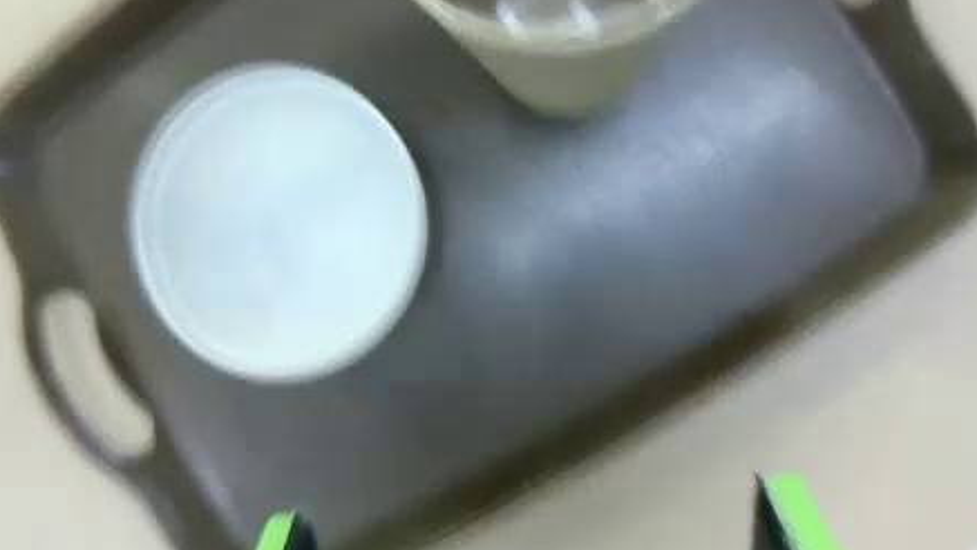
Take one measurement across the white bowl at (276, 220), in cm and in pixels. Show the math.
Real span ~ 12.6 cm
Edges: (166, 113), (385, 333)
Span in the image = sqrt((385 - 166)**2 + (333 - 113)**2) = 310 px
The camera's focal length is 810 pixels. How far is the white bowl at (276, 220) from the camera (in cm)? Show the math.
Distance = focal length * real span / span in the image = 810 * 12.6 / 310 = 32.9 cm
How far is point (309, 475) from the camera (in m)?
0.324
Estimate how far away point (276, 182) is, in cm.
31.2
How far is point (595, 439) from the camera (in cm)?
32.1
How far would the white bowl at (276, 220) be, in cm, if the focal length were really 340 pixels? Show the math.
Distance = focal length * real span / span in the image = 340 * 12.6 / 310 = 13.8 cm
